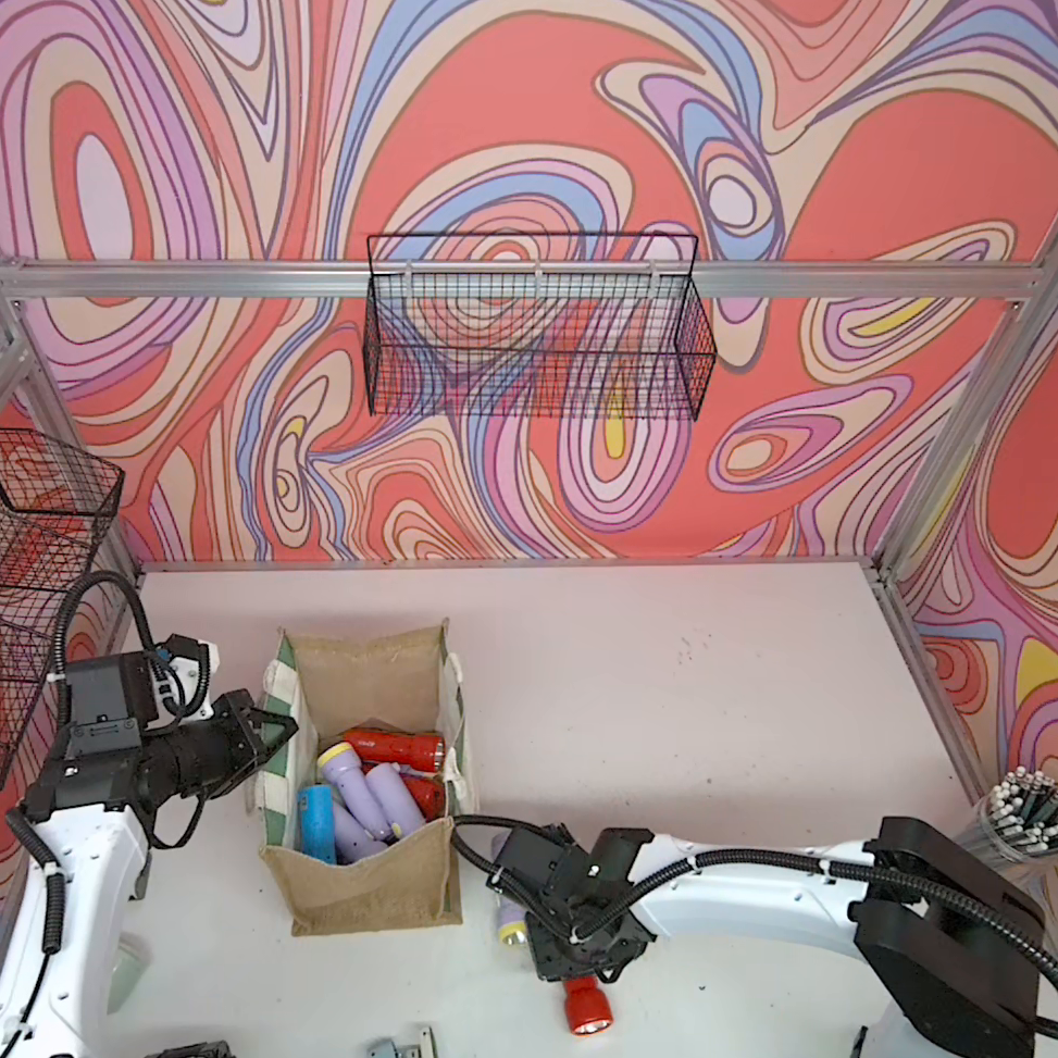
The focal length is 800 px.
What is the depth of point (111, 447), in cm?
110.1
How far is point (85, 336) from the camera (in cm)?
97.2
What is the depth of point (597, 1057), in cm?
80.3
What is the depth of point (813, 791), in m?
0.986
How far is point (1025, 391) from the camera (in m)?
0.966
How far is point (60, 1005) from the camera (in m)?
0.429
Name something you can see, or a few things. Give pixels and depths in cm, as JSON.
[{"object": "long purple flashlight", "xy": [382, 791], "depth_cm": 88.6}, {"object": "burlap tote bag", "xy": [363, 808], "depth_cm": 89.7}, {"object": "metal cup of pencils", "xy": [1031, 810], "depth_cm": 80.1}]
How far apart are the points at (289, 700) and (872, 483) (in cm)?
89.1
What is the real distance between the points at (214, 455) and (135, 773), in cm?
66.4
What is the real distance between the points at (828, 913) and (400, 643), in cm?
49.4
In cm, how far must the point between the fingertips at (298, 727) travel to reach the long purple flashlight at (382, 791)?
14.2
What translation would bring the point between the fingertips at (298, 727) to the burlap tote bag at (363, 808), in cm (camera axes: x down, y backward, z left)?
10.1, -10.2, -5.1
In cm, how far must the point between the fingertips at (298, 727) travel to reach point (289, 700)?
3.6
